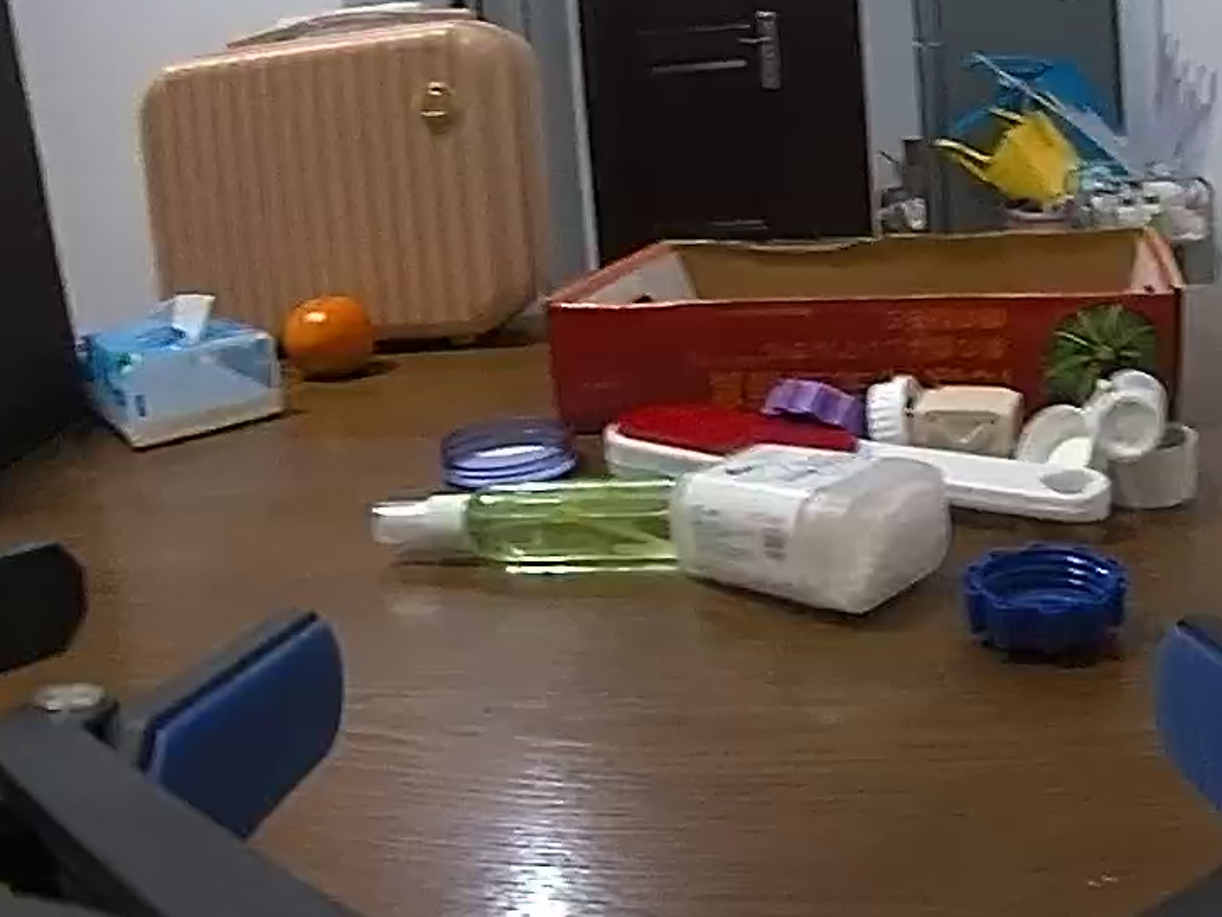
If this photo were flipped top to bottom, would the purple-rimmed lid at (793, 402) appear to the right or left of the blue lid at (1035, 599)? left
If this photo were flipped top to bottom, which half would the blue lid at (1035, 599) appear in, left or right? right
